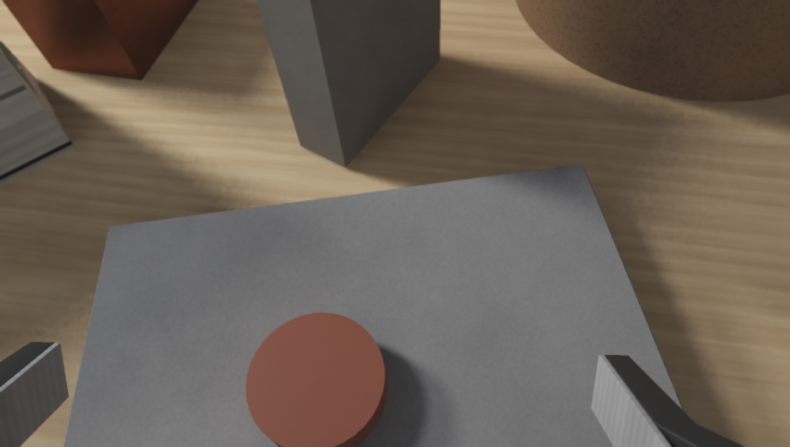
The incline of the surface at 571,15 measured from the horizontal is 80 deg.
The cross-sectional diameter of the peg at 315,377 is 3cm.
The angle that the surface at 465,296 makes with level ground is 0 deg.
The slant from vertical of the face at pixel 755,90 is 10 deg.
